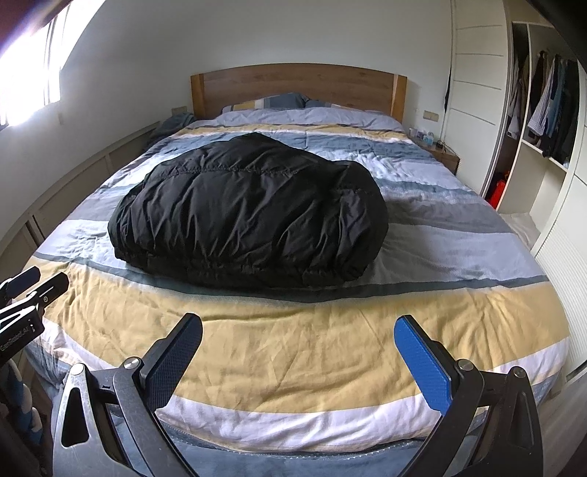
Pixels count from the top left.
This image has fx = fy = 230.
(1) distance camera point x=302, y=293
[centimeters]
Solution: 34.7 centimeters.
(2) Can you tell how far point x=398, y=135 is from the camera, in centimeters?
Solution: 127.1 centimeters or so.
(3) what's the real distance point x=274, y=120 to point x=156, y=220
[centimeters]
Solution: Close to 141.4 centimeters.
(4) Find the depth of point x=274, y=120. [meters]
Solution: It's about 1.394 meters away.
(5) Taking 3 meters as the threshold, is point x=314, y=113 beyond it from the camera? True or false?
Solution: False
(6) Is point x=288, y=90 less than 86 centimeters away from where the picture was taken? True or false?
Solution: False
